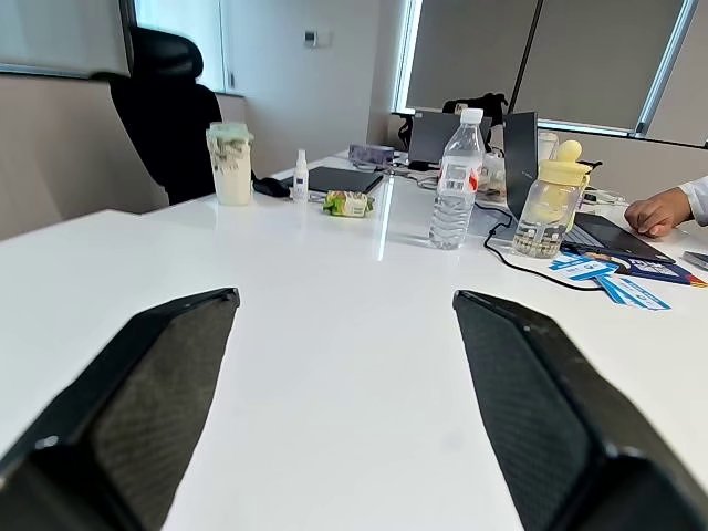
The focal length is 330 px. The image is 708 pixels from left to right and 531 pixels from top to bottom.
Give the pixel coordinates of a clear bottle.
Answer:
[456, 177]

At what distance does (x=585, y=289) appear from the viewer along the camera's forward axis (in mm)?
489

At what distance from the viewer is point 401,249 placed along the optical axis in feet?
1.904

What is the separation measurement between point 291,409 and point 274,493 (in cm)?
6.3

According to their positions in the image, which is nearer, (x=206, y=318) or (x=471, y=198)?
(x=206, y=318)

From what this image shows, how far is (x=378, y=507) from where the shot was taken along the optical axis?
199 millimetres

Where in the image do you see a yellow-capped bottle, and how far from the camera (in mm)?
(548, 204), 558 mm

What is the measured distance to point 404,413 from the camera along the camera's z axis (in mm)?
263

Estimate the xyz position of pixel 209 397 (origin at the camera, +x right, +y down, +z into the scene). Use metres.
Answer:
(-0.035, 0.027, 0.081)

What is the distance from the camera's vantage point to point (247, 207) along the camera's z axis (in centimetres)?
71.8

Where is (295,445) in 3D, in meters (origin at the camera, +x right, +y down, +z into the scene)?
(-0.041, 0.111, 0.231)

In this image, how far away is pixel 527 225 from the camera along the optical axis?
0.588 meters

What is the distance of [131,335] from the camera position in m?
0.064

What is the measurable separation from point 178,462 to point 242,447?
181 millimetres

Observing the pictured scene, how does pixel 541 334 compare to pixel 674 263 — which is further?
pixel 674 263

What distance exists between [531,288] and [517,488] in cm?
47.4

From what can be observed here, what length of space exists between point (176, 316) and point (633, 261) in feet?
2.501

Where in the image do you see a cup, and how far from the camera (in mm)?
[229, 164], 639 mm

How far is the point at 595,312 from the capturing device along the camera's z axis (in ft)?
1.420
